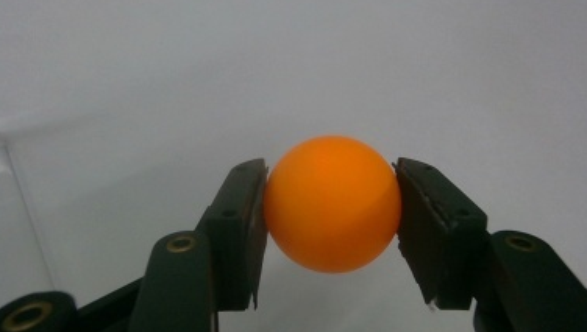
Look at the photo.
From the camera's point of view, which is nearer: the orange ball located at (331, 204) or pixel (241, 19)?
orange ball located at (331, 204)
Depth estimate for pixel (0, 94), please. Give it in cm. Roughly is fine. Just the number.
18
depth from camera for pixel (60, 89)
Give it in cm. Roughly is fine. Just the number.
19
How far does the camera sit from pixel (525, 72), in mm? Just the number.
288
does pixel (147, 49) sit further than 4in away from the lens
yes
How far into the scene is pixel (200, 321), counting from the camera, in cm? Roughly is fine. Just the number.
5
